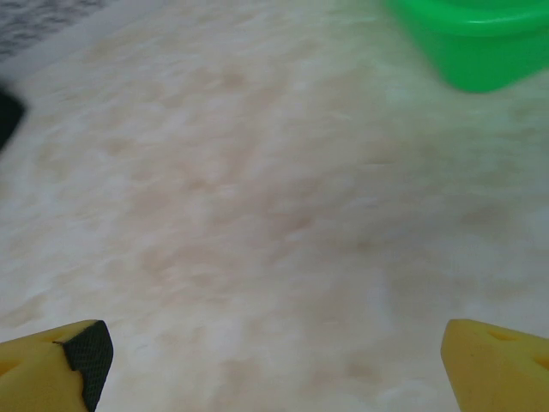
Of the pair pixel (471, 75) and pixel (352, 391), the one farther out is pixel (471, 75).
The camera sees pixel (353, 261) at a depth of 24.1 cm.
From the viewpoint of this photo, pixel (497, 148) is 23.8 cm away.
